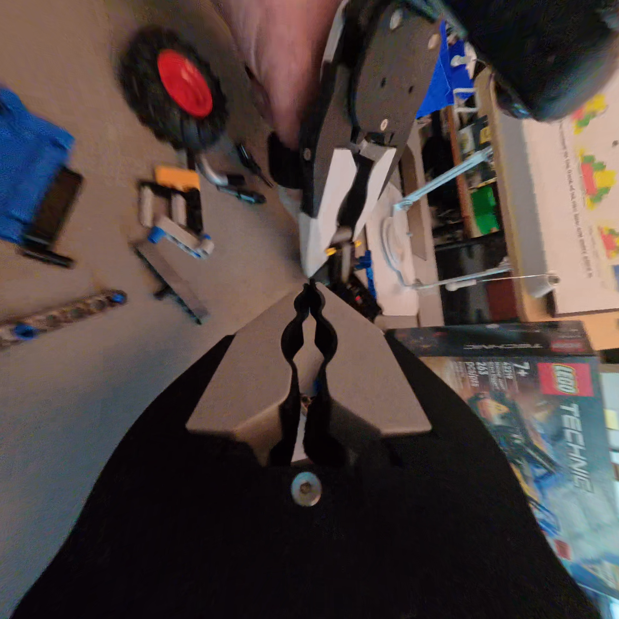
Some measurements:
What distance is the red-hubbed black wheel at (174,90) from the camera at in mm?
about 143 millimetres

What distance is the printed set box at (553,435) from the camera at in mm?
about 230 millimetres

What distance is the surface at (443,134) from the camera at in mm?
about 1812 millimetres

